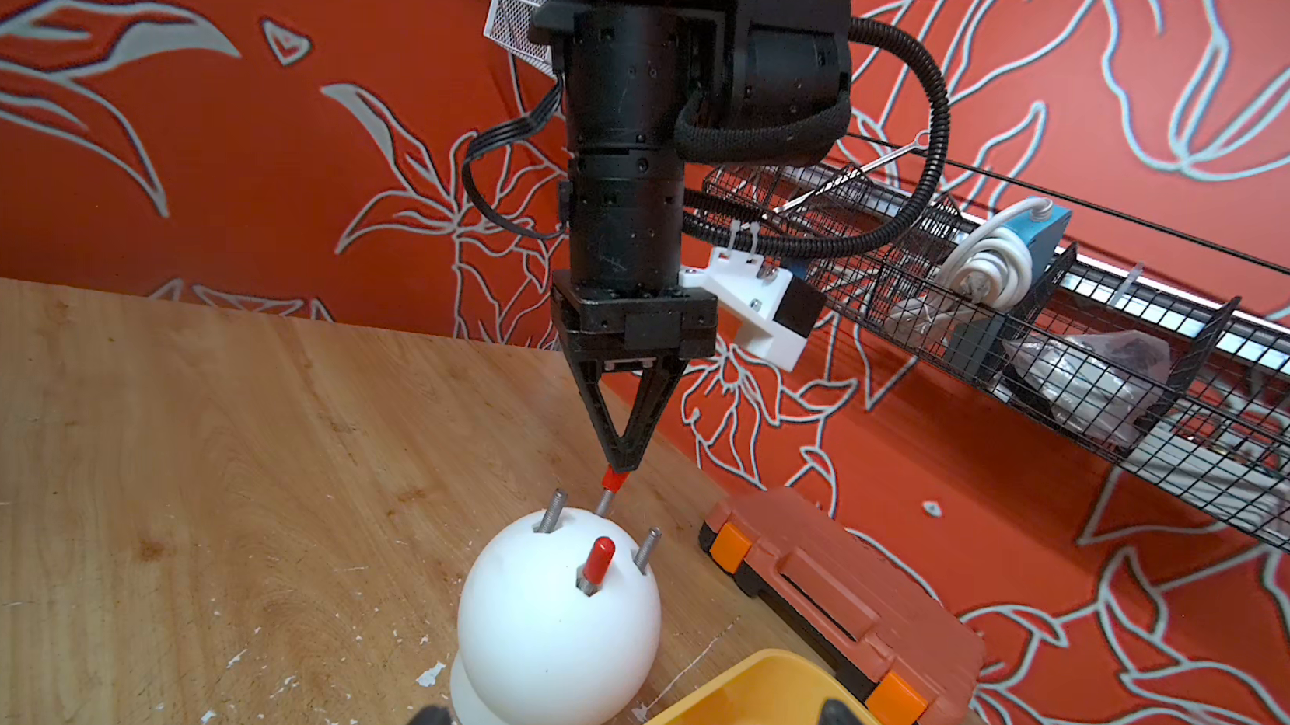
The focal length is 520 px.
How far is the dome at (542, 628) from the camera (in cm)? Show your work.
True span ≈ 10.7 cm
Edges: (475, 561), (621, 708)
Apparent span = √((621 - 475)² + (708 - 561)²) = 207 px
Distance from the camera = focal length · true span / apparent span = 520 · 10.7 / 207 = 26.9 cm
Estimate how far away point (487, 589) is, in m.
0.274
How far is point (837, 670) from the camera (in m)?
0.488
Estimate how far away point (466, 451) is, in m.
0.537
